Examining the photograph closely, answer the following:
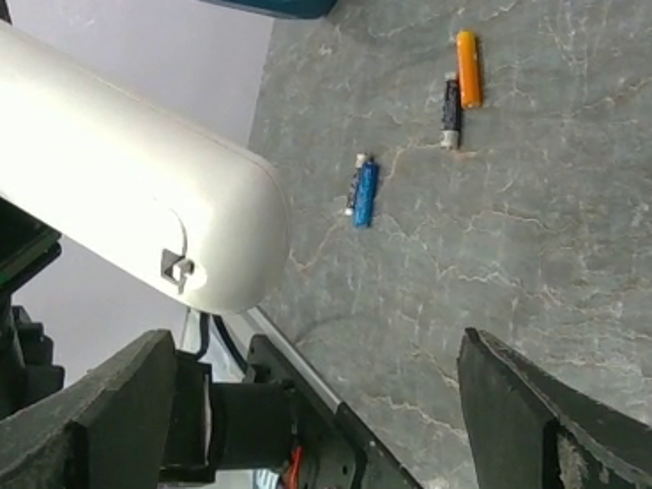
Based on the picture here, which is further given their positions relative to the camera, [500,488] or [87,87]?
[87,87]

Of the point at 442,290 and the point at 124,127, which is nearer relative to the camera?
the point at 124,127

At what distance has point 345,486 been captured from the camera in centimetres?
43.2

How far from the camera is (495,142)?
36.0 cm

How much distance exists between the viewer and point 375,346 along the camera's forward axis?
438 millimetres

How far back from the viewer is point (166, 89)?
2.285 ft

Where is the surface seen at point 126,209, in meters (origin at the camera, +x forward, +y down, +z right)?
(0.147, -0.007, -0.042)

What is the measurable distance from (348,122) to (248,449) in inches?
9.52

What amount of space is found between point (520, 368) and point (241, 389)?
15.43 inches

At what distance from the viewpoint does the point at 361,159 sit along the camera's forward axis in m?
0.467

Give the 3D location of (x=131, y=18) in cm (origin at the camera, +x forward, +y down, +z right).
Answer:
(66.5, -21.7, -18.6)

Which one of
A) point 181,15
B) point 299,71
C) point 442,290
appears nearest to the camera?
point 442,290

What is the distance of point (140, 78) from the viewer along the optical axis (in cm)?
68.5

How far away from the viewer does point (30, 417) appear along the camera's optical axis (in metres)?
0.096

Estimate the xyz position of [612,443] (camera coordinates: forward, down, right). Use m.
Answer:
(0.085, 0.025, 0.036)

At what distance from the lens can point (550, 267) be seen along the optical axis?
12.43 inches

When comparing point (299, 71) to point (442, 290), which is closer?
point (442, 290)

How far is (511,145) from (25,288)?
55.4cm

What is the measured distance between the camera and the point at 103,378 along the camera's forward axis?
113mm

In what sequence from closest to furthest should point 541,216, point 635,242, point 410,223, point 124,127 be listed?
point 124,127 → point 635,242 → point 541,216 → point 410,223

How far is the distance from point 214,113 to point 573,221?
48.7 cm

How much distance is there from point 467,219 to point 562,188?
0.067 meters

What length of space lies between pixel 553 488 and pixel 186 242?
3.39 inches
